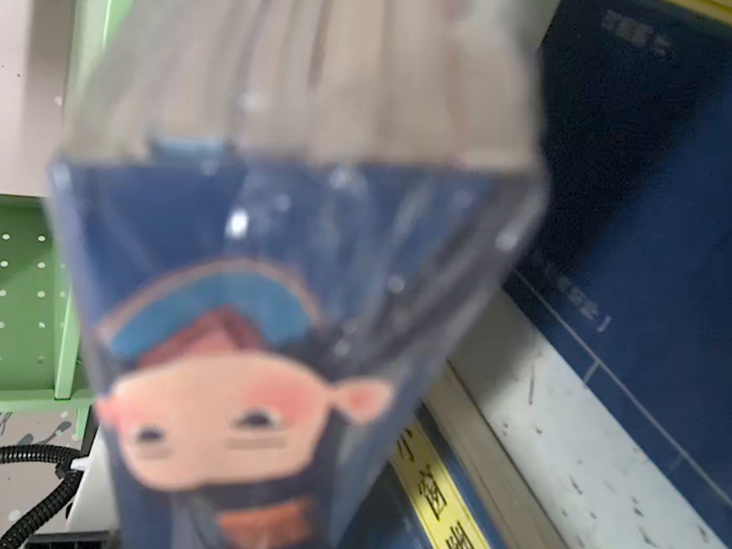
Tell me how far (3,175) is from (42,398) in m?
0.372

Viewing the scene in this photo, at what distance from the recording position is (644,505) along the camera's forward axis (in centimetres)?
17.4

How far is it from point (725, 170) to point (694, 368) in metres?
0.041

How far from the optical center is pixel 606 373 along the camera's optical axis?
173 millimetres

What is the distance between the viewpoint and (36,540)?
0.701ft

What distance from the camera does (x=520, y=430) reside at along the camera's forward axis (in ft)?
0.680

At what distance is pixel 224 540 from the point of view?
75mm

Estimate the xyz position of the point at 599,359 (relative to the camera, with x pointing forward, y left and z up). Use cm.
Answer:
(17.5, -5.7, -2.0)

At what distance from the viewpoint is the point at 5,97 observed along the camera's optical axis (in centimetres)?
56.0

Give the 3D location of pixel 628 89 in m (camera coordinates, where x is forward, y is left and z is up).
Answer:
(0.163, -0.062, 0.044)

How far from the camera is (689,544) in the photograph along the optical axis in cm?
16.6

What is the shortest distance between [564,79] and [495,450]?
4.31 inches

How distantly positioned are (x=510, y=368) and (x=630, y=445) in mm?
41

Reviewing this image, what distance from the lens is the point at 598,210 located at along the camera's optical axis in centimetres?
17.3

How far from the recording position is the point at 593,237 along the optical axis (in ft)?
0.573

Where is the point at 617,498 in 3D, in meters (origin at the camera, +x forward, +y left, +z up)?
(0.180, -0.062, -0.054)
